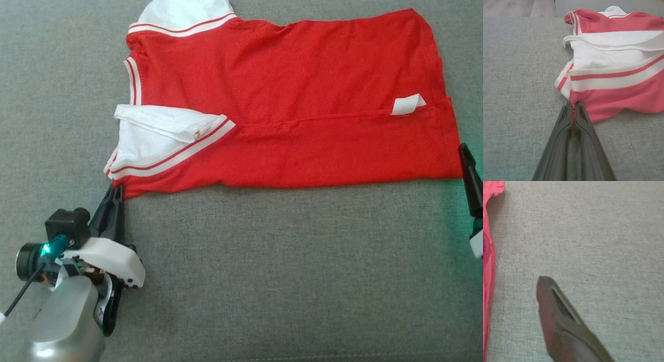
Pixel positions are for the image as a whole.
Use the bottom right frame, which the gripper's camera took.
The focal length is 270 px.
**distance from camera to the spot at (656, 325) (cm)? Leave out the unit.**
16.5

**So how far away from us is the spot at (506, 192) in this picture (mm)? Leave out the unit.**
254

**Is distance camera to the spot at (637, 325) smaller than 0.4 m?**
Yes

